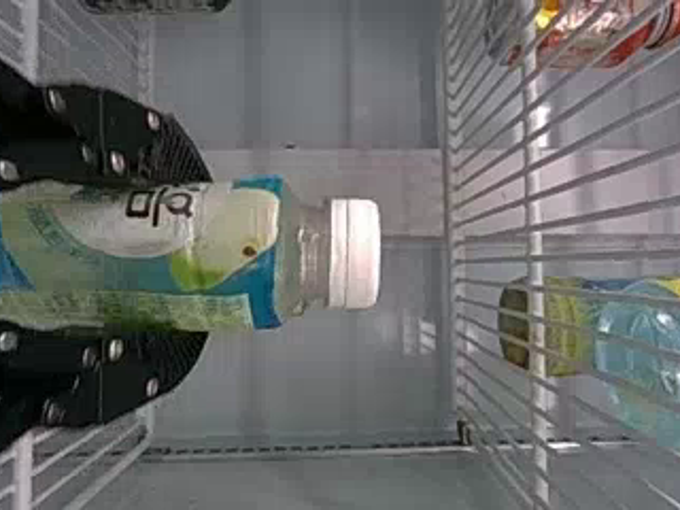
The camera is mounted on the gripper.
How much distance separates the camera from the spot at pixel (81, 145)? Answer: 0.127m
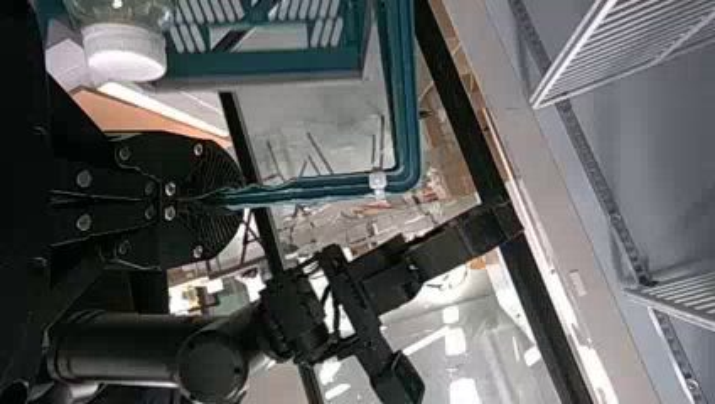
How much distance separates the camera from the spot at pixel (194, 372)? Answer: 0.311m
